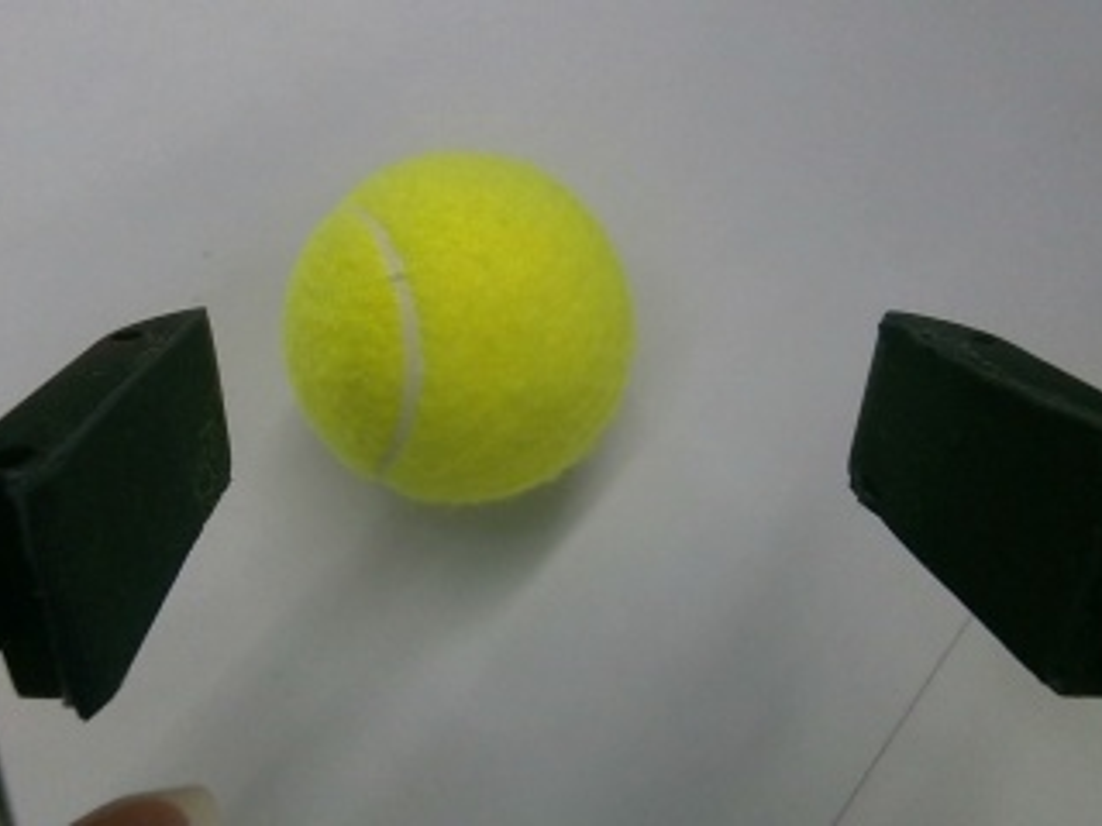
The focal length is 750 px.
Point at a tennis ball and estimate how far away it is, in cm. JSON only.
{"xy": [459, 314], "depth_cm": 11.6}
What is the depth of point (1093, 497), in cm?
6.7
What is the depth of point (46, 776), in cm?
14.0
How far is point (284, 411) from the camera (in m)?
0.17
